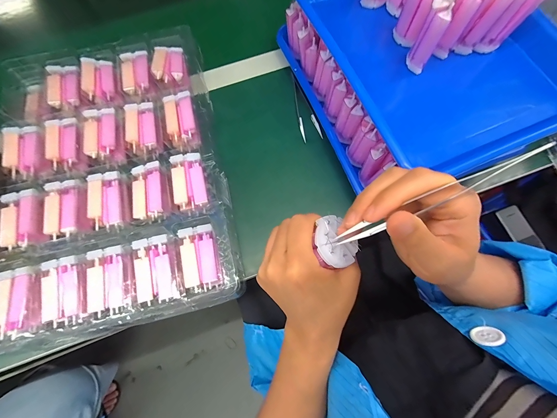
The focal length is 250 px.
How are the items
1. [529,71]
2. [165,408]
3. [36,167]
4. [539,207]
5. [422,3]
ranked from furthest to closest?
1. [165,408]
2. [539,207]
3. [36,167]
4. [529,71]
5. [422,3]

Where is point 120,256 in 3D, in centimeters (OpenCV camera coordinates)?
(-18.3, 5.5, 29.0)

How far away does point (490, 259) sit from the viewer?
0.240m

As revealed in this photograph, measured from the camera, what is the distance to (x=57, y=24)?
0.984 metres

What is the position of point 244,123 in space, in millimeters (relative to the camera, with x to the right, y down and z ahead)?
(-52, -131, 381)

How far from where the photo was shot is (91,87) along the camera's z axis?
1.201ft

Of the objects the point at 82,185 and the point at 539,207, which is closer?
the point at 82,185

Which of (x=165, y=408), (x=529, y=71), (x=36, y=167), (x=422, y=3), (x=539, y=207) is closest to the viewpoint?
(x=422, y=3)

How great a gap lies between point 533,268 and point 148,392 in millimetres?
1274

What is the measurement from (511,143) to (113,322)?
0.532 metres

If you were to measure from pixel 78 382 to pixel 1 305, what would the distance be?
1.156 ft

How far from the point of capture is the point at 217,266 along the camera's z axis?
0.928ft

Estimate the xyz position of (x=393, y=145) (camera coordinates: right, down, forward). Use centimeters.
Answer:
(11.4, -6.2, 24.7)

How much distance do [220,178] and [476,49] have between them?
1.156ft

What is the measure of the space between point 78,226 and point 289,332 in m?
0.286

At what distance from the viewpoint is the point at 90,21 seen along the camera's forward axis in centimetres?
104.2

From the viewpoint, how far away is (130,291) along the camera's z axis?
0.280m

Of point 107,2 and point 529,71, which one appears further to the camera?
point 107,2

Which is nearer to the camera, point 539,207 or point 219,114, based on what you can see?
point 219,114

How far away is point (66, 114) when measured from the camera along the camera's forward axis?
37.0 cm

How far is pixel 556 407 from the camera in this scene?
14.0 cm

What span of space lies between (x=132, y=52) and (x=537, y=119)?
0.561m

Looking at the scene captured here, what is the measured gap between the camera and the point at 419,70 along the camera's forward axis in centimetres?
29.6
